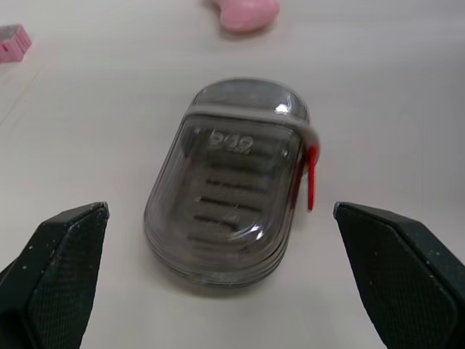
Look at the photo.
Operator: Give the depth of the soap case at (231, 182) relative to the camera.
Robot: Looks like 0.155 m.
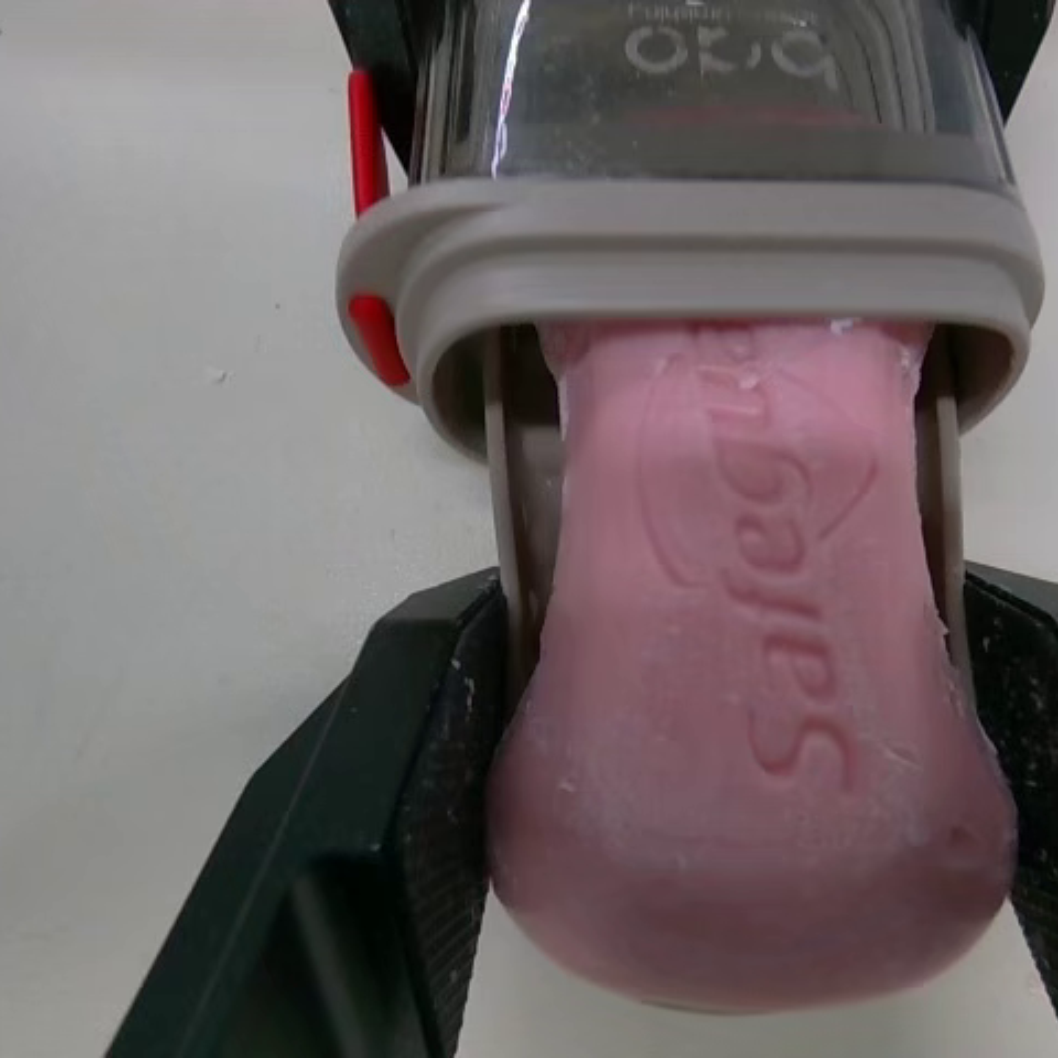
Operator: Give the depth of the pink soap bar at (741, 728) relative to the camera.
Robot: Looks like 0.071 m.
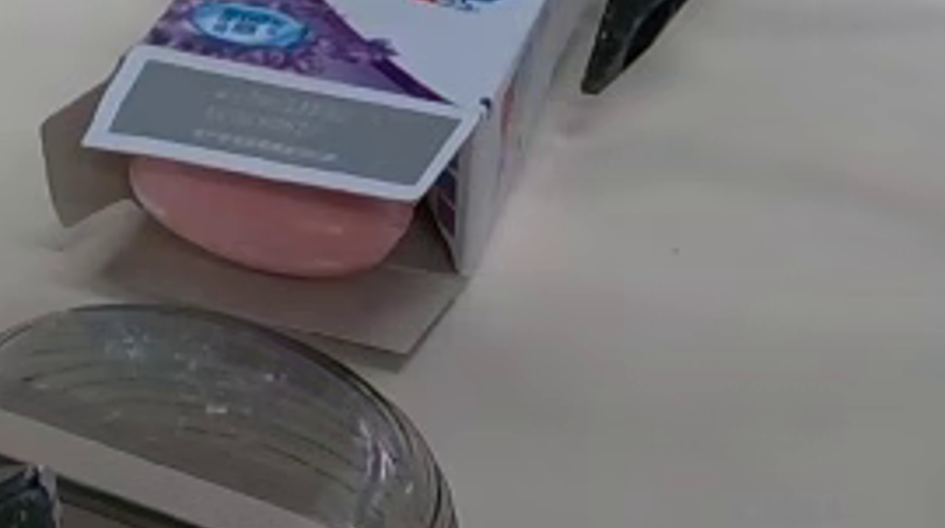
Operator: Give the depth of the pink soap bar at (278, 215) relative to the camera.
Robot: Looks like 0.227 m.
